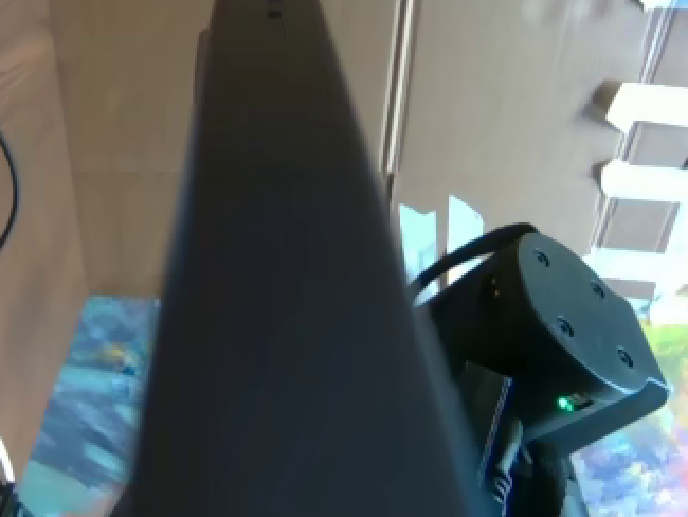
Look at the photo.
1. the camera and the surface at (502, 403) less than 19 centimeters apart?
No.
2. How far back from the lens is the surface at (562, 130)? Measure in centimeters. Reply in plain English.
From the viewpoint of this photo, the surface at (562, 130) is 98.0 centimeters away.
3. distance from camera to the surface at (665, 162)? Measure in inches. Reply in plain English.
The surface at (665, 162) sits 40.4 inches from the camera.
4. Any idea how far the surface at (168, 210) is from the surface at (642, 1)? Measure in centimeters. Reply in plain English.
A straight line from the surface at (168, 210) to the surface at (642, 1) would be 66.4 centimeters long.
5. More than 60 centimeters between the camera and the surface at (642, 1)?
Yes.
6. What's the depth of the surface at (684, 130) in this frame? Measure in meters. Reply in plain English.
The distance between the lens and the surface at (684, 130) is 1.000 meters.
